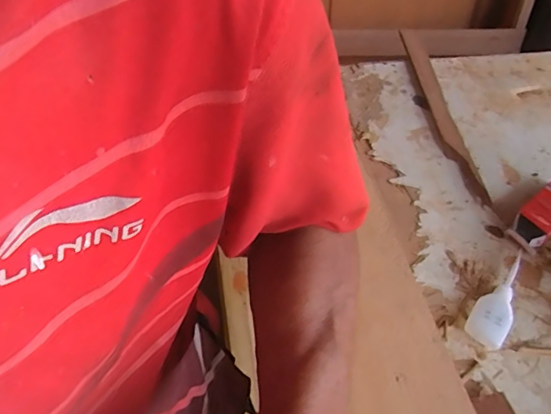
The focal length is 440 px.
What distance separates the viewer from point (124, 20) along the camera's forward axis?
134 mm

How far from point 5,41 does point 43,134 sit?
0.030 metres

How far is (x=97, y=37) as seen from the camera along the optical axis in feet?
0.441

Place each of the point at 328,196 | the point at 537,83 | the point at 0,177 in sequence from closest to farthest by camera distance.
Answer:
1. the point at 0,177
2. the point at 328,196
3. the point at 537,83

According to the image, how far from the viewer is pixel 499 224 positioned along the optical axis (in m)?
0.489

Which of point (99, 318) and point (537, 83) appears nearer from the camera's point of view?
point (99, 318)

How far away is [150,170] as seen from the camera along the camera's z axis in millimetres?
172

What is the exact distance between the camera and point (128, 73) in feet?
0.475

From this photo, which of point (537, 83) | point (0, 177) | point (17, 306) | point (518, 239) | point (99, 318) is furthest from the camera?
point (537, 83)

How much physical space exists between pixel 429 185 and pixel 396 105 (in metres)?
0.156

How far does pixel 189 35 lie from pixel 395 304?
0.305 m

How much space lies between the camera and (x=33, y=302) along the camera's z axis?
180 millimetres

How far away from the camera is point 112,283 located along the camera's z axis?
19.9cm

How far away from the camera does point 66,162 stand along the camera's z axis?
0.155 m

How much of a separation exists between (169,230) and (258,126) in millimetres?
68

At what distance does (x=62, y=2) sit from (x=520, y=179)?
54.9 centimetres

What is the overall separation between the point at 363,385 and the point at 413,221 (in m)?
0.213

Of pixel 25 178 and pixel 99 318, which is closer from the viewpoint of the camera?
pixel 25 178

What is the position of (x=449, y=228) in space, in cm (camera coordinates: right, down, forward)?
(19.9, 2.4, 48.8)

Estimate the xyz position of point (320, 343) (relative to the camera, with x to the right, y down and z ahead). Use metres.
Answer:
(0.028, 0.081, 0.274)

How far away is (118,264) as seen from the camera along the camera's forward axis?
19.5cm

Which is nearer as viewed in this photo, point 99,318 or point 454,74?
point 99,318

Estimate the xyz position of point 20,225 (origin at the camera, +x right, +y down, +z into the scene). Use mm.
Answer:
(-85, 6, 159)
